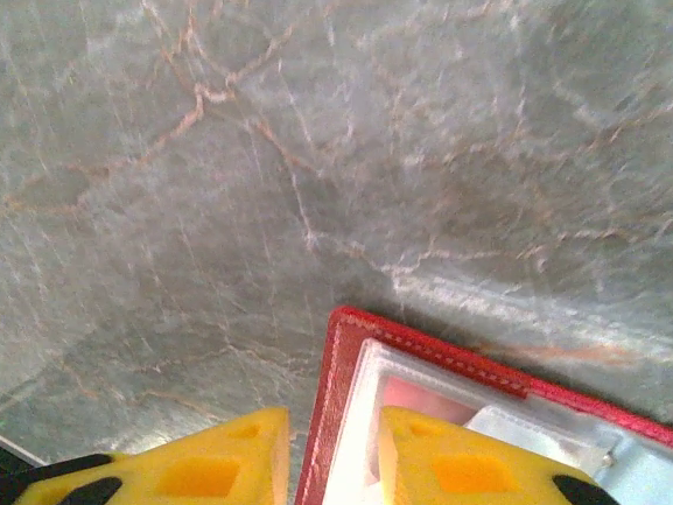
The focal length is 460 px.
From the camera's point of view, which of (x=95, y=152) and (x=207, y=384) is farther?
(x=207, y=384)

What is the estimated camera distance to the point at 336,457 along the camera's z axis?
6.20 inches

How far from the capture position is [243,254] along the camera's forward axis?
152 mm

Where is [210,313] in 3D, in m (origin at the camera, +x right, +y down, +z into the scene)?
(-0.047, 0.023, 0.170)

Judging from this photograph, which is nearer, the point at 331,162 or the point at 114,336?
the point at 331,162

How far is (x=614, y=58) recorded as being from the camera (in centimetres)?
9.1

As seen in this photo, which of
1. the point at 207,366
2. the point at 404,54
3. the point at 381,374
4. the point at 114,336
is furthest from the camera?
the point at 114,336

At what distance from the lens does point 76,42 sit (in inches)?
5.86

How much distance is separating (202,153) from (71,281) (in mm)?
106

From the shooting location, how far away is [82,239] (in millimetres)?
187

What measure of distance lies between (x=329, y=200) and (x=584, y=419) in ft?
0.29

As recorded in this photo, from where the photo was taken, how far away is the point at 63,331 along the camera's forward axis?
0.22 m

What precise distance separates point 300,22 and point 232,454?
0.10 meters

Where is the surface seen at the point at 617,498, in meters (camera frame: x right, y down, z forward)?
(0.073, 0.064, 0.118)

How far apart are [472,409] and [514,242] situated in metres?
0.05

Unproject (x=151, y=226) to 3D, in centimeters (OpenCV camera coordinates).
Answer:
(-6.8, -0.9, 16.6)

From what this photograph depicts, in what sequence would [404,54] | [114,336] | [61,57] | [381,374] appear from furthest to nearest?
[114,336] → [61,57] → [381,374] → [404,54]

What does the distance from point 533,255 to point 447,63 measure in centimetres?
5.0

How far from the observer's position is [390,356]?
0.13 m

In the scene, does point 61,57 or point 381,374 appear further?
point 61,57

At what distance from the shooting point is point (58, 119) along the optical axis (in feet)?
0.55

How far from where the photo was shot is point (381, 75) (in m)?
0.11

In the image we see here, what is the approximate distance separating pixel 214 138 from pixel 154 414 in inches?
5.64
